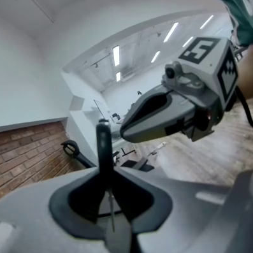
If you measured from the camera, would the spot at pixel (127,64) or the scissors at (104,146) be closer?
The scissors at (104,146).

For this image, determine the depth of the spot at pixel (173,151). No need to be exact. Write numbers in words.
One hundred eighty-seven centimetres.

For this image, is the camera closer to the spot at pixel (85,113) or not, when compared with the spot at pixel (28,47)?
No.

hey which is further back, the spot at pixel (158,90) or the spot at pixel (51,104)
The spot at pixel (51,104).

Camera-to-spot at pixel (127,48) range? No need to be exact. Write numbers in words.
Three hundred thirty-five centimetres.

